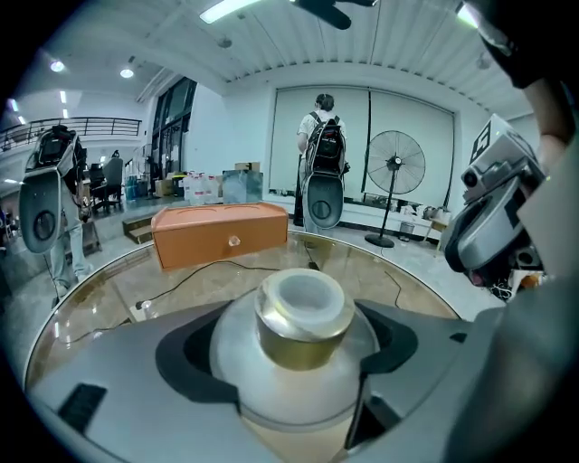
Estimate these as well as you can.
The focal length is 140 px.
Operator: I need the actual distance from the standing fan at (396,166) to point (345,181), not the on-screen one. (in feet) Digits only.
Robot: 3.2
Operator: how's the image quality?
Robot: Fisheye distortion, dark corners, a bit soft
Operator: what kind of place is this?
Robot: It's a large indoor workspace with white walls and a ribbed ceiling.
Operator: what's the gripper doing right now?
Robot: Holding or positioning a round gold-and-white object
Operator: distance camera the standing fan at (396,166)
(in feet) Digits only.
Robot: 4.4
